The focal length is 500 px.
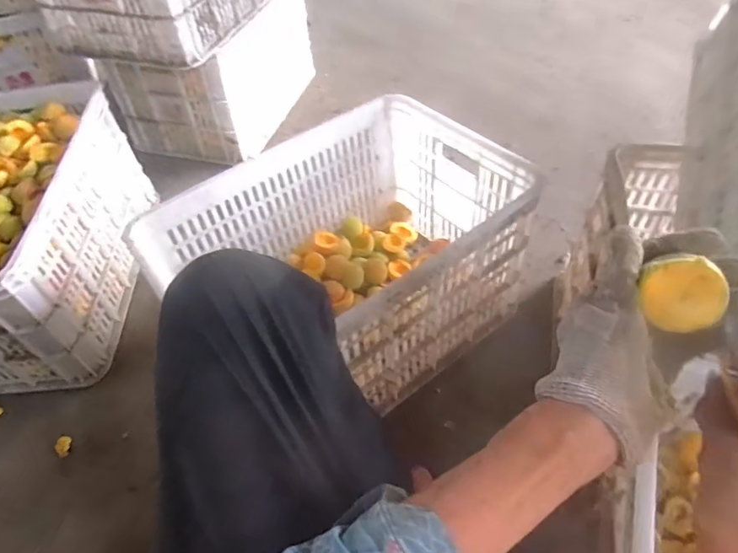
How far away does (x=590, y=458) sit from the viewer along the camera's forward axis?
0.290 m

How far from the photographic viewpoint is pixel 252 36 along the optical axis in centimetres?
108.2

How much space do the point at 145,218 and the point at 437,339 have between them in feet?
1.495

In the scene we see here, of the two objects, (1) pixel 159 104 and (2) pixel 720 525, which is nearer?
(2) pixel 720 525

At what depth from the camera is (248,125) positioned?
1164mm

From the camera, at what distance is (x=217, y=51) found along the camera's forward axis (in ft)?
3.248

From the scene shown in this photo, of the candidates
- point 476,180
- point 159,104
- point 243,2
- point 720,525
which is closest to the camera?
point 720,525

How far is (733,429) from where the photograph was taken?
279 mm

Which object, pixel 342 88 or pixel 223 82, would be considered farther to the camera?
pixel 342 88

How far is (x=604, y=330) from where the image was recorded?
11.66 inches

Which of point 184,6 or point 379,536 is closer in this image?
point 379,536

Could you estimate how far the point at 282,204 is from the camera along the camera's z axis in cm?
81.7

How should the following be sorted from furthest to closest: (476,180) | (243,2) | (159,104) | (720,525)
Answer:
(159,104), (243,2), (476,180), (720,525)

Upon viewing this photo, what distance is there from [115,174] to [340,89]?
24.52 inches

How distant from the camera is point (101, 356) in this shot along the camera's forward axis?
34.22 inches

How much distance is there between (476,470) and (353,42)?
1.248 m

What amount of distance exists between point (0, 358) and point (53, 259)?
0.173 metres

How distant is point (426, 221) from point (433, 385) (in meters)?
0.324

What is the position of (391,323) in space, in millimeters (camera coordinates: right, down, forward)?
(29, 60, 638)

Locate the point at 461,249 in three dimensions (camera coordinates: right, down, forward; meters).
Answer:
(0.115, -0.034, 0.621)

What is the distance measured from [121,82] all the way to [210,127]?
0.700 feet

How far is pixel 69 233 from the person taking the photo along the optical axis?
767 mm

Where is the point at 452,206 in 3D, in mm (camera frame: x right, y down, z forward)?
(146, -124, 875)
